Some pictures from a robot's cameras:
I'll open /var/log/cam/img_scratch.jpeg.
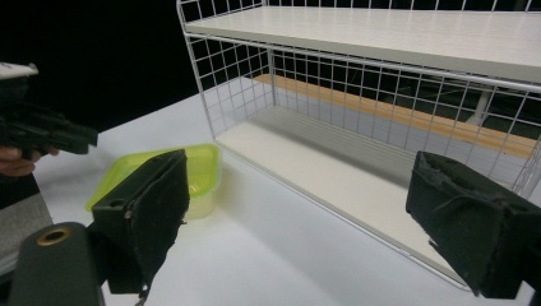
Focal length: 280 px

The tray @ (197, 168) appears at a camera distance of 402 mm.
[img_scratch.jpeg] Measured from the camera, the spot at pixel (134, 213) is 63 mm away.
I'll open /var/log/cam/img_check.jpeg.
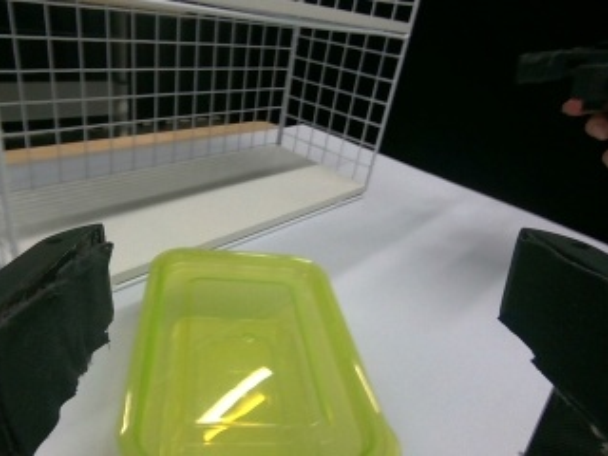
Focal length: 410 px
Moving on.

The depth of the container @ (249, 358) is 258 mm.
